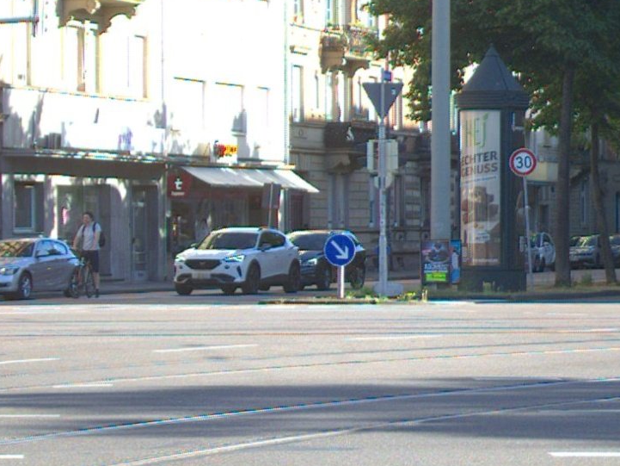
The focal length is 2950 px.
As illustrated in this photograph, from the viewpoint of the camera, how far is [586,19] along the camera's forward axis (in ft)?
224

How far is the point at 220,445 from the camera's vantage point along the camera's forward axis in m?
17.4

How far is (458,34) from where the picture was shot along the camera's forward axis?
61.5 metres

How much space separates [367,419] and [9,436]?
107 inches

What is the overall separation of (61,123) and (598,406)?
58780mm

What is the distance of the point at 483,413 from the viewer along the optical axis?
19771 millimetres

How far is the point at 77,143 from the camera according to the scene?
7953cm

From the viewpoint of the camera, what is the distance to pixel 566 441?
1773 centimetres

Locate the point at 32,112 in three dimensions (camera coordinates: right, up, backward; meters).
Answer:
(-7.19, 3.10, -76.82)

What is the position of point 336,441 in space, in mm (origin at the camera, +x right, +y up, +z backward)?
(158, -1236, -17602)

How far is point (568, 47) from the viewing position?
70509 millimetres

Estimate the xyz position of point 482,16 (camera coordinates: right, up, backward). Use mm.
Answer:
(4025, 4995, -68514)

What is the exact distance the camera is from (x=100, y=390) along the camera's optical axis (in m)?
22.3

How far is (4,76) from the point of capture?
75.8 meters
